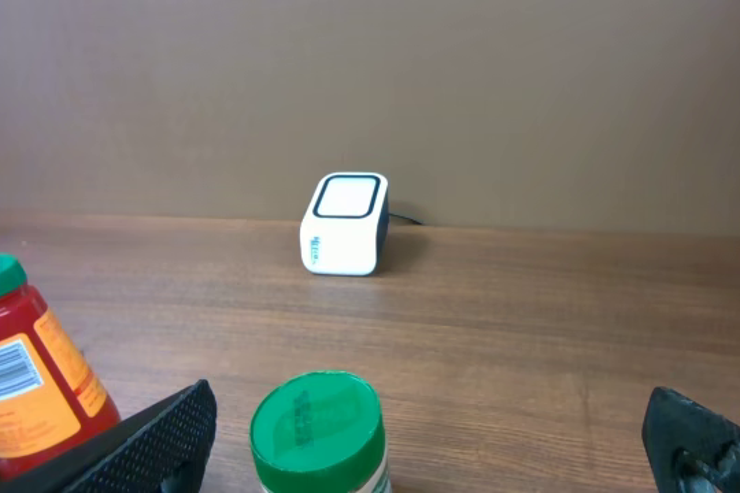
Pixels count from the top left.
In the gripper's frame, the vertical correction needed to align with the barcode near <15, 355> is 7.8 cm down.
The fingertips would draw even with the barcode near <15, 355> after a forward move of 11.4 cm.
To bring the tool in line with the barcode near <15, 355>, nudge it left.
